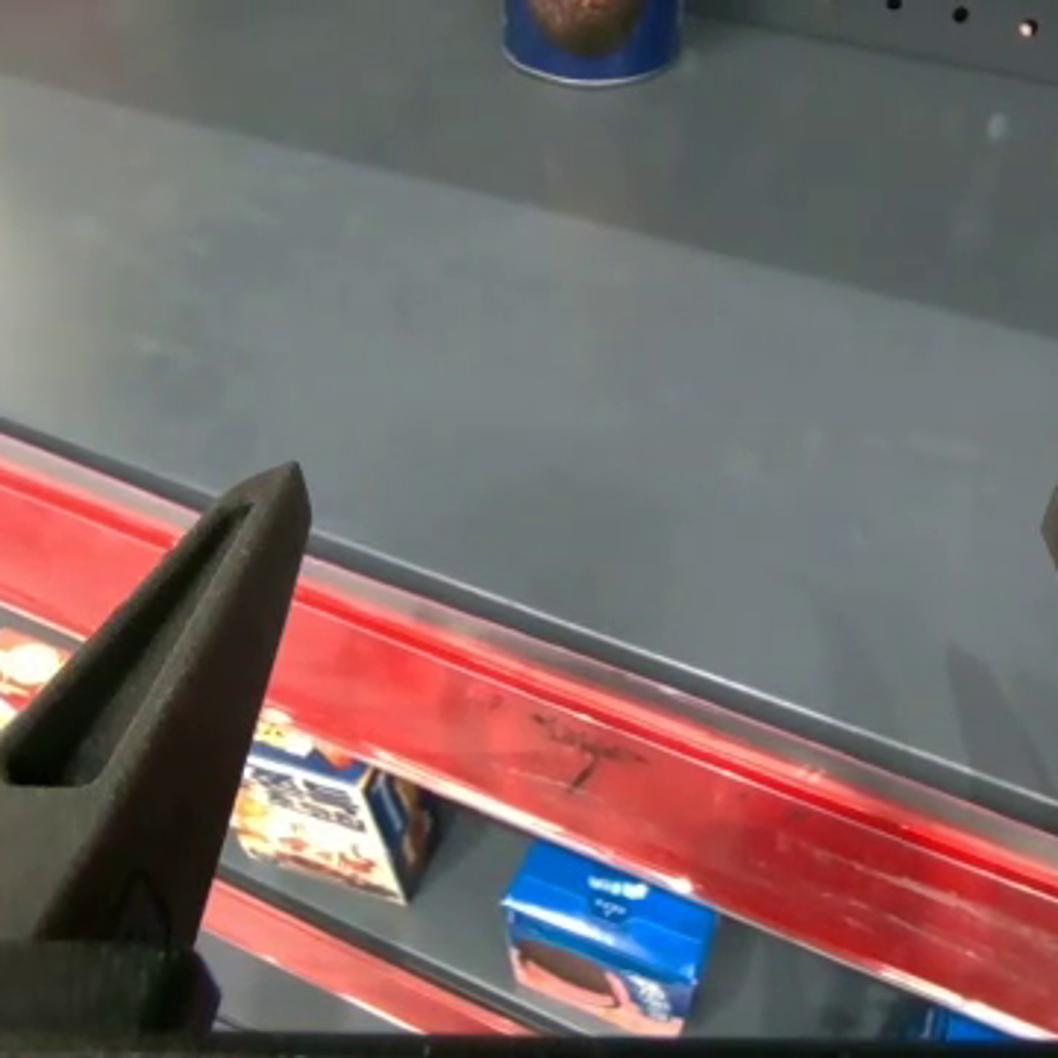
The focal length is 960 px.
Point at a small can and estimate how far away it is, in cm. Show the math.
Pixel: (556, 45)
Edge pixels: (506, 42), (680, 42)
Apparent size = 680 - 506 = 174 px
True size ~ 6.9 cm
Depth = focal length * true size / apparent size = 960 * 6.9 / 174 = 38.1 cm
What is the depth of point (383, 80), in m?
0.37
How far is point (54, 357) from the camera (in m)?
0.28
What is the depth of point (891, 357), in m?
0.28
